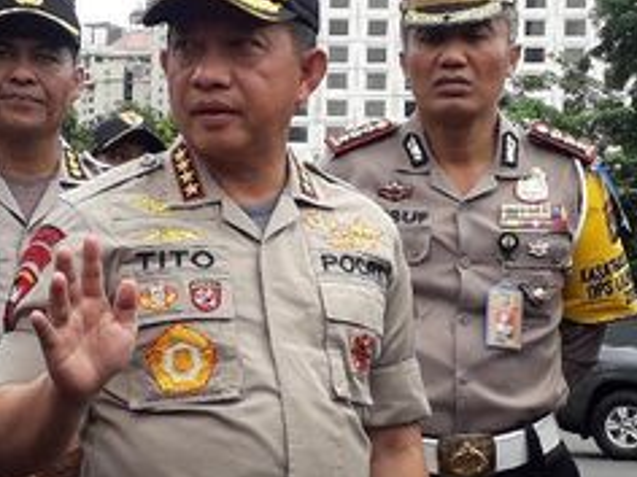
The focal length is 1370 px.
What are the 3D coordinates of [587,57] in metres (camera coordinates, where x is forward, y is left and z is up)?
(33.69, -6.61, 4.46)

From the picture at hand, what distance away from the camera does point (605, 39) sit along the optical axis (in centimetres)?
2950

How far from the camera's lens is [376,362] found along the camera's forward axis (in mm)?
2570

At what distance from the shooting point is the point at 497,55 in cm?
343

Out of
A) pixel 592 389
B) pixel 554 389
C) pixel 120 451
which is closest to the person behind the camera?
pixel 120 451

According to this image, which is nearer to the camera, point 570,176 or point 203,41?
point 203,41

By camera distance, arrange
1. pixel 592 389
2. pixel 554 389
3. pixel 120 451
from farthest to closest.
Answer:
pixel 592 389
pixel 554 389
pixel 120 451

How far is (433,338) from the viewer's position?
10.7 ft

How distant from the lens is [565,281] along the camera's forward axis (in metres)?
3.41

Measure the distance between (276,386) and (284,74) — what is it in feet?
1.90

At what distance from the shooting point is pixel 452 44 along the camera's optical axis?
3.40m

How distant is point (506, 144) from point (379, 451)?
45.0 inches

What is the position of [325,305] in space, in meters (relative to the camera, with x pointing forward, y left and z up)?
(2.39, -0.01, -0.12)

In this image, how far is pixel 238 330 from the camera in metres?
2.29

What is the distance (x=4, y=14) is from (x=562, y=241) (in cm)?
157

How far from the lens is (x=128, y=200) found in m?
2.39

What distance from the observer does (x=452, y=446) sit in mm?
3136

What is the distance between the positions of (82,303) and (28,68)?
5.67 feet

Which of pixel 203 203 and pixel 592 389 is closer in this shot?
pixel 203 203

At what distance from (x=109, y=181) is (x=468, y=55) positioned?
4.08ft

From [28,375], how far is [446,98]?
4.95 ft

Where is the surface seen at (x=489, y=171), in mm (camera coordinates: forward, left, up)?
(3427, -429, 169)

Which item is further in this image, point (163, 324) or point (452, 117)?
point (452, 117)
